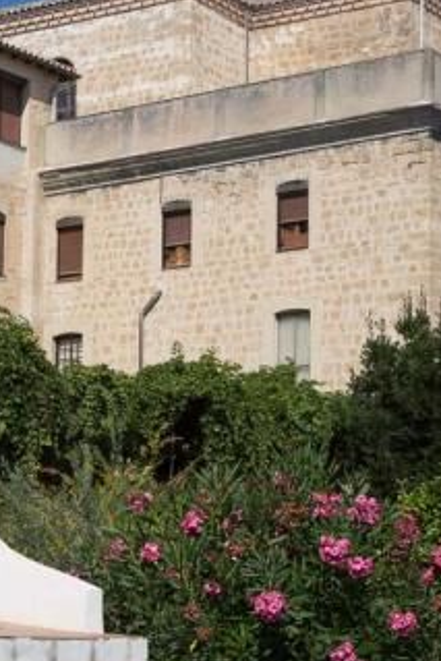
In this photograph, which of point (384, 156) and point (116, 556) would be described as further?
point (384, 156)

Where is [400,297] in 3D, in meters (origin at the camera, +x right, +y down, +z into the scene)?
(2.98, -0.55, 28.14)

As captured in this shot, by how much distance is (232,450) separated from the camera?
932 inches

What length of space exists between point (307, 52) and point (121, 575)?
27.3 m

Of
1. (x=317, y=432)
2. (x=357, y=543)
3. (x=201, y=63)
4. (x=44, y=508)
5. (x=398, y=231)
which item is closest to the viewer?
(x=357, y=543)

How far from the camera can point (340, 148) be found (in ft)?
95.9

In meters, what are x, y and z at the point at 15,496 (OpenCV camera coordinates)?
(-1.64, 1.33, 13.53)

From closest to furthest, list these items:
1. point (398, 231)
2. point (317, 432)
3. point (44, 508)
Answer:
1. point (44, 508)
2. point (317, 432)
3. point (398, 231)

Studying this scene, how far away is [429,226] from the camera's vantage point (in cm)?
2812

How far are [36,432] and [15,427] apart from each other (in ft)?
0.98

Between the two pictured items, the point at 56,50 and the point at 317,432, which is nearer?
the point at 317,432

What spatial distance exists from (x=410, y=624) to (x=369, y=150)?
1962 centimetres

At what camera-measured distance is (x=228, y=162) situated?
30544 millimetres

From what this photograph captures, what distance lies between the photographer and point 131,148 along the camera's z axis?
3168 centimetres

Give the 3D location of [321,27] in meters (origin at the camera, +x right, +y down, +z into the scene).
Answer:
(2.19, -6.53, 36.77)

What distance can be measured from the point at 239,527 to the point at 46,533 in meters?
2.28

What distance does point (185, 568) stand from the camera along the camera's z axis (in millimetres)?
10358

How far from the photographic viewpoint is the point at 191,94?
32.9m

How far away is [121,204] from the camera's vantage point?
104 ft

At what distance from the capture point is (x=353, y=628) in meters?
10.1

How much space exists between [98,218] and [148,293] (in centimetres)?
188

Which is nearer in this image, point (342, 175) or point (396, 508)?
point (396, 508)

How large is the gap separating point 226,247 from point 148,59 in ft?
24.3
